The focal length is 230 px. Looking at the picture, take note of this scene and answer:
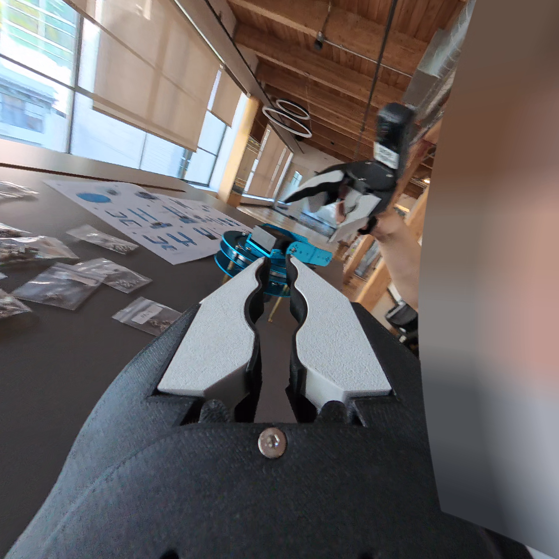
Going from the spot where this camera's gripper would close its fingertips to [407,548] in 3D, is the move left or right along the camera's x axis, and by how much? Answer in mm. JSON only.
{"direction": "right", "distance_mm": 21}

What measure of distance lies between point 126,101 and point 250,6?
2.17m

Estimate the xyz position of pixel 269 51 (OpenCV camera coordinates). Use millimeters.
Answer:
(-181, -4115, 4231)

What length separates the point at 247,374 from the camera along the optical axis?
2.77 inches

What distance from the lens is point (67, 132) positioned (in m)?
3.07

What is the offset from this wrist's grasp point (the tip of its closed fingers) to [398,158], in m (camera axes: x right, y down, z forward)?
(0.165, -0.152, 0.171)

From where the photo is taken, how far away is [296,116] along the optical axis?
4439 mm

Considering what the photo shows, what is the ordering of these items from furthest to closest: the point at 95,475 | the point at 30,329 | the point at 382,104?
the point at 382,104 > the point at 30,329 > the point at 95,475

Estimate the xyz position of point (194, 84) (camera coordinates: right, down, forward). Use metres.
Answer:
(-1.531, -3.528, 4.245)

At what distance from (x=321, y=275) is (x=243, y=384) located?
1.763ft

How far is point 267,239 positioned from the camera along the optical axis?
0.910ft

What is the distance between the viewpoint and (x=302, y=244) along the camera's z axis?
0.980ft

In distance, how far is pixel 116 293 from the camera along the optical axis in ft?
0.75

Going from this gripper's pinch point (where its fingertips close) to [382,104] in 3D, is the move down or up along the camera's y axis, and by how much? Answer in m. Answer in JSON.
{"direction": "up", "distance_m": 2.874}

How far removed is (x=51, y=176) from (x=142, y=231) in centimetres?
21.6

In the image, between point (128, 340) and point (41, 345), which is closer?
point (41, 345)

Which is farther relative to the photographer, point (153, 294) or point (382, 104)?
point (382, 104)

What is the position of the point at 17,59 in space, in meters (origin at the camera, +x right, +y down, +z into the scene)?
(-2.725, -2.281, 2.435)

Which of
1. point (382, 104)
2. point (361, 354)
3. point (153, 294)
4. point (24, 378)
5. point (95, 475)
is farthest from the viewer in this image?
point (382, 104)

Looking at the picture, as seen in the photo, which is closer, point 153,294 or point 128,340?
point 128,340

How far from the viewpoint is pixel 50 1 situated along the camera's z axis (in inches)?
95.61

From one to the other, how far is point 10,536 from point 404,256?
1.545 feet

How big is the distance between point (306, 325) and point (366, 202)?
0.960ft

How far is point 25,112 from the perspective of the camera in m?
2.72

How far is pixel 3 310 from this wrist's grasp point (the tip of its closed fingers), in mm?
193

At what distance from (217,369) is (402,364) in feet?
0.18

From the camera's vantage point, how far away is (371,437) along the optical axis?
51 mm
